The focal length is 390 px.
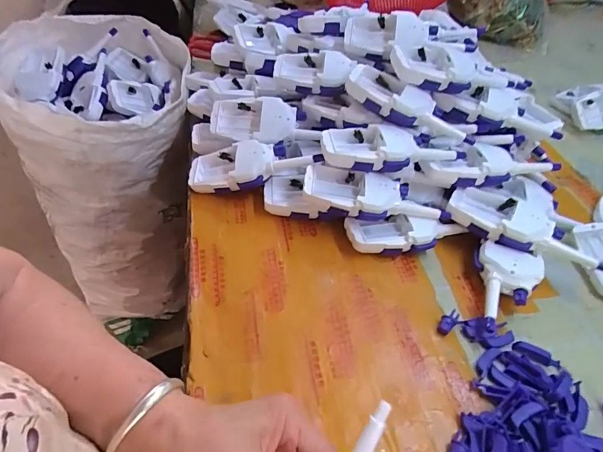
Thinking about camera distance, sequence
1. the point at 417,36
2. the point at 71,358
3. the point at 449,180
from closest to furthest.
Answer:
the point at 71,358 → the point at 449,180 → the point at 417,36

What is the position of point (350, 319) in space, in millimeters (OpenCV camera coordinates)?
(50, 94, 389)

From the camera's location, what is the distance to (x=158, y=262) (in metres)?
0.882

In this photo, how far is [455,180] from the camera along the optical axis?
1.502 feet

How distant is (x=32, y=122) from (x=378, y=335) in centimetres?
52.0

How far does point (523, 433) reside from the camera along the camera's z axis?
1.036 feet

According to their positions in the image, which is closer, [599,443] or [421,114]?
[599,443]

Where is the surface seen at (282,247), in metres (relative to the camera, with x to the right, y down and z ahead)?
(-0.022, 0.026, 0.449)

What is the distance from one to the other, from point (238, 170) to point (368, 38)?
0.869 ft

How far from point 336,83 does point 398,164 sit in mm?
150

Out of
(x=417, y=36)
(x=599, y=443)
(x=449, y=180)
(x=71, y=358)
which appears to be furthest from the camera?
(x=417, y=36)

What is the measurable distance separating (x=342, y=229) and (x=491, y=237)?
165 mm

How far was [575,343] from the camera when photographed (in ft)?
1.263

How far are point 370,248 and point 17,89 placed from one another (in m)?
0.600

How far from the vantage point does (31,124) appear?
0.521m

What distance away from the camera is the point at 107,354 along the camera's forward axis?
0.274 m

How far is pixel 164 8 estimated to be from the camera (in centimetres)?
91.4

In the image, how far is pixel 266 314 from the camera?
0.387 metres

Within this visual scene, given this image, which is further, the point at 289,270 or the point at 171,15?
the point at 171,15

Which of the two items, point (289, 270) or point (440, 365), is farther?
point (289, 270)

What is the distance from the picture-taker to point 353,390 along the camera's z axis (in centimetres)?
34.1

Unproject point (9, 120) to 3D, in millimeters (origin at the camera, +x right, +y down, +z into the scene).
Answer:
(-404, -146, 534)

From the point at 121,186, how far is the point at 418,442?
1.826 feet
